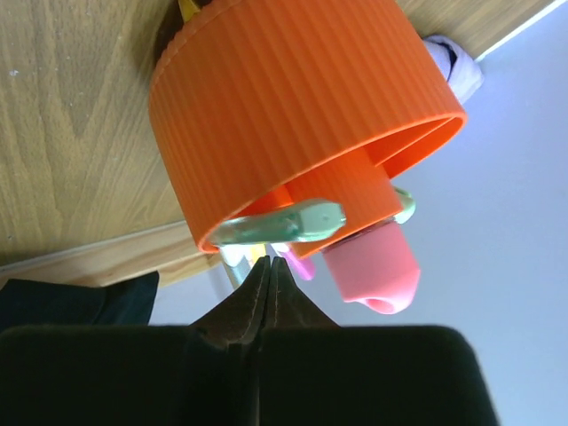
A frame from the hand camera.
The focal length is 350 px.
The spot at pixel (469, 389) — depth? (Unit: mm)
It's roughly 31mm from the lens.
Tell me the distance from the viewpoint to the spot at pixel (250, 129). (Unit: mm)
That's 119mm.
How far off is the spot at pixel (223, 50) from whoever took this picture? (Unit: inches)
4.8in, roughly.
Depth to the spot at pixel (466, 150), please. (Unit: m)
Close to 0.449m.
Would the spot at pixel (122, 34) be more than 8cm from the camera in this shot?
Yes
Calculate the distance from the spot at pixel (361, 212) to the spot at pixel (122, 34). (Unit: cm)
It's about 13.1cm.
